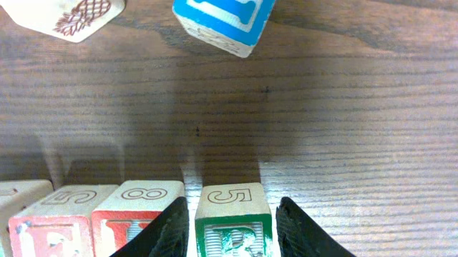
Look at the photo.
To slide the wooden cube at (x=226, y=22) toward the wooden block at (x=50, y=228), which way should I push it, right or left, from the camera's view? left
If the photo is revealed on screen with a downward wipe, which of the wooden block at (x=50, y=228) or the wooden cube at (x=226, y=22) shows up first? the wooden cube
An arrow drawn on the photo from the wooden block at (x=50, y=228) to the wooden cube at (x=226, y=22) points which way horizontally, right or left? right
